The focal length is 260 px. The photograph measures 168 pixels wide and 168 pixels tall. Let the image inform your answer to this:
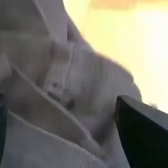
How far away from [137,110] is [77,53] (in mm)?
45

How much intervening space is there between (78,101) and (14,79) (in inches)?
1.27

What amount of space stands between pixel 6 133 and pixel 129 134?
48 millimetres

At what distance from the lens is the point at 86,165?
107 mm

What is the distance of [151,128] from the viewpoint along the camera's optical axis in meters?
0.084

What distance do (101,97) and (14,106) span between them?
4.3cm

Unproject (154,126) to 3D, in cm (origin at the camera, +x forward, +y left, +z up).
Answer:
(8.3, -2.0, -1.2)

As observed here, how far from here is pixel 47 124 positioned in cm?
11.5

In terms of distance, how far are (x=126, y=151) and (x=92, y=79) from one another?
0.041 m

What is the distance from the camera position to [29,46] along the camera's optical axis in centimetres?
11.4

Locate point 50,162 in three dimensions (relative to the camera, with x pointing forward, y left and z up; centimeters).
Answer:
(10.4, 1.3, -3.1)

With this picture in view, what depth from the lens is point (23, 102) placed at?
0.113 m

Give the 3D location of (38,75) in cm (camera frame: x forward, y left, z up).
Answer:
(11.6, 2.1, 0.4)

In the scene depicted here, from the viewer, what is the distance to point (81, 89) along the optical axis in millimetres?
126

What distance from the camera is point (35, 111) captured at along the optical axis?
0.114 metres

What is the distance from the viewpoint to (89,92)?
128 millimetres

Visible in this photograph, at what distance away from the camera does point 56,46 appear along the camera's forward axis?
0.392 ft
